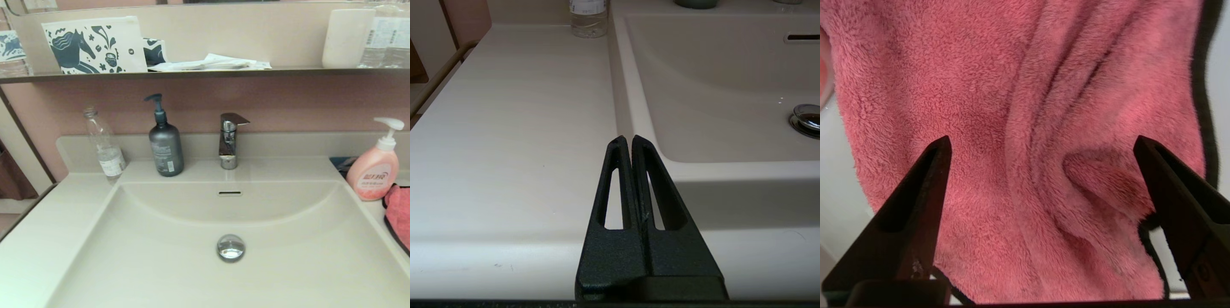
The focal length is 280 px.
How far does the basin located at (737, 86) lie from the point of view of this shot, in m? Round it. Just the number.
0.48
Say the depth of the surface at (761, 80). I need it in m. Round it. Just the number.
0.48
Along the viewing direction, how far away is the surface at (421, 14), in m? Round it. Just the number.
0.50
Depth to the counter located at (502, 128), please. I need it in m. Round it. Just the number.
0.30
What's the depth to the surface at (733, 100), in m? Round it. Just the number.
0.47
I'd like the distance from the camera to the surface at (462, 101). I need it in m. Round it. Just the number.
0.33
Could you check which is nearer to the camera, the surface at (458, 159) or the surface at (655, 24)?
surface at (458, 159)
